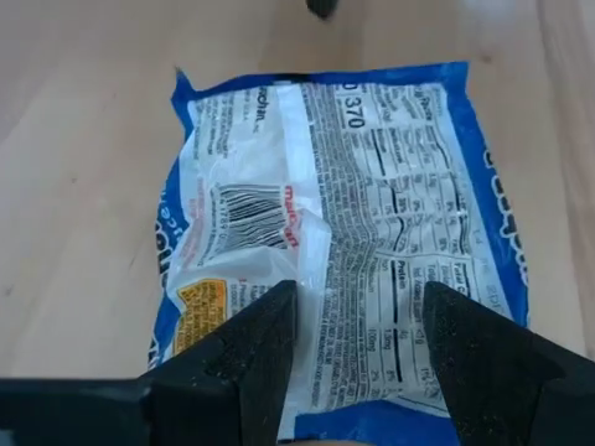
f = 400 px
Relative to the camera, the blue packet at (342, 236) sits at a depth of 4.8 inches.
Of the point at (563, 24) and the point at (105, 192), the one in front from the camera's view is the point at (105, 192).
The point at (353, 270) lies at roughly 4.6 inches from the camera.
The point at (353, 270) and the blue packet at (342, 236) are 0.4 inches apart.
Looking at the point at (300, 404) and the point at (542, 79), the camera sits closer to the point at (300, 404).
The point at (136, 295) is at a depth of 5.7 inches.
